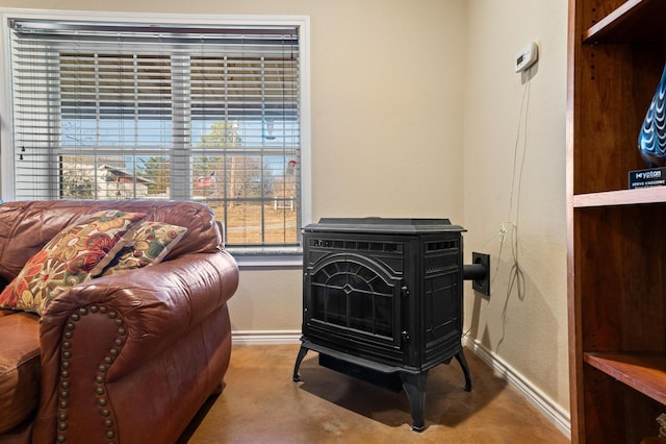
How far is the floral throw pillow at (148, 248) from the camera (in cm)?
132.1
